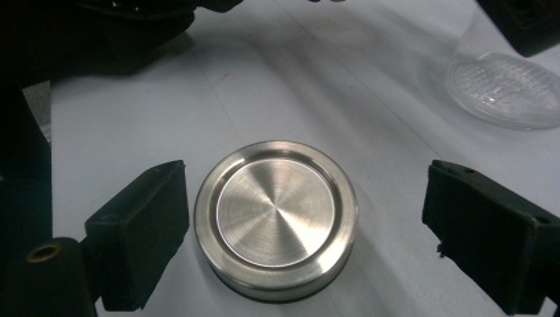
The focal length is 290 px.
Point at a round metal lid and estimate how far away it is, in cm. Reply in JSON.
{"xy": [276, 208], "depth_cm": 12.5}
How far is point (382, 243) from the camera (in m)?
0.132
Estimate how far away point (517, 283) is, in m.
0.061
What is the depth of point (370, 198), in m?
0.145
